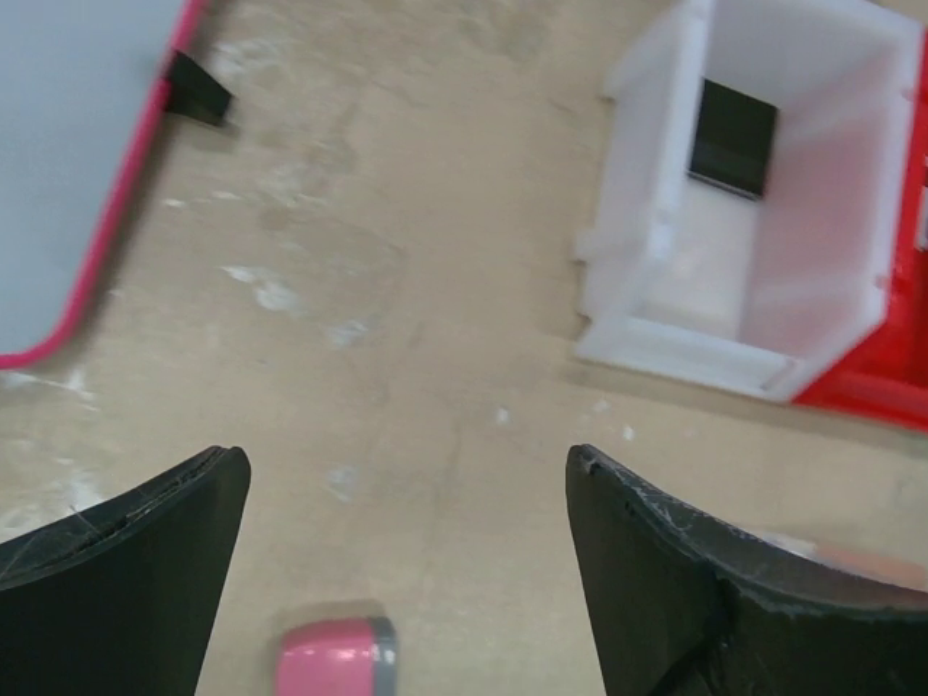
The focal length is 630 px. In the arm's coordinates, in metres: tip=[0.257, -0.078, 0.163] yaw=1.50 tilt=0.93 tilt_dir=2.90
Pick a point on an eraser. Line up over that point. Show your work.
Eraser: at (338, 660)
Spot straight below the gripper: (344, 431)
Error right in the picture ≈ -0.003 m
Error up in the picture ≈ -0.097 m
Picture right, in the arm's axes = (cos(yaw), sin(yaw)) = (cos(1.50), sin(1.50)) = (0.071, 0.997)
Picture up, in the arm's axes = (-sin(yaw), cos(yaw)) = (-0.997, 0.071)
Move = error right × picture right + error up × picture up = -0.003 × (0.071, 0.997) + (-0.097) × (-0.997, 0.071) = (0.096, -0.010) m
Goal = tip + move = (0.257, -0.078) + (0.096, -0.010) = (0.353, -0.088) m
Length of the move = √(0.096² + (-0.010)²) = 0.097 m
Lined up already (within 0.02 m)? 0.097 ≥ 0.02, so no
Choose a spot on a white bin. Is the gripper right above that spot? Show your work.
White bin: at (653, 247)
Spot straight below the gripper: (344, 431)
Error right in the picture ≈ 0.113 m
Error up in the picture ≈ 0.076 m
Picture right, in the arm's axes = (cos(yaw), sin(yaw)) = (cos(1.50), sin(1.50)) = (0.071, 0.997)
Picture up, in the arm's axes = (-sin(yaw), cos(yaw)) = (-0.997, 0.071)
Move = error right × picture right + error up × picture up = 0.113 × (0.071, 0.997) + 0.076 × (-0.997, 0.071) = (-0.068, 0.118) m
Goal = tip + move = (0.257, -0.078) + (-0.068, 0.118) = (0.189, 0.040) m
Length of the move = √((-0.068)² + 0.118²) = 0.136 m
Lined up (within 0.02 m)? 0.136 ≥ 0.02, so no
